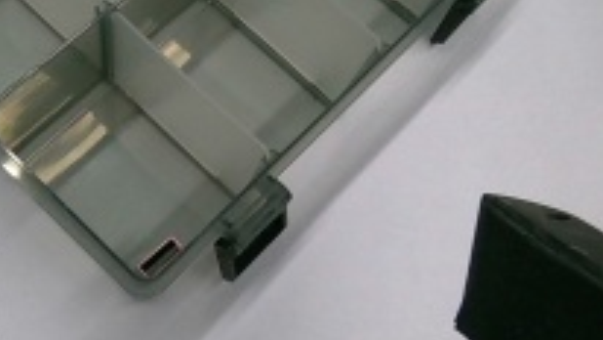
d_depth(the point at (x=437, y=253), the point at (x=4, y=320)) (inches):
1.8
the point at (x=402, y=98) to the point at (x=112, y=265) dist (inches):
5.0
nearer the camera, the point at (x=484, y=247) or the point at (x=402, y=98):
point at (x=484, y=247)
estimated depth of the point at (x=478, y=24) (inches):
10.2
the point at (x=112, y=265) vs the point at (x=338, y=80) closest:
point at (x=112, y=265)
